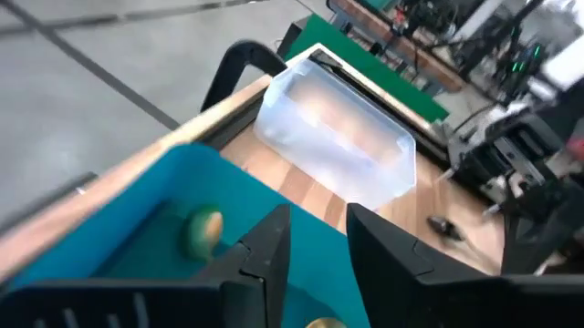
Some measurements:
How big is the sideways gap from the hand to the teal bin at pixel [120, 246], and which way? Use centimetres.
11.7 centimeters left.
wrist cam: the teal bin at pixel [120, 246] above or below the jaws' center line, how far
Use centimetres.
5.3 centimeters down.
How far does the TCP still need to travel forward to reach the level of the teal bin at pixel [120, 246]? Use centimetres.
5.6 centimeters.
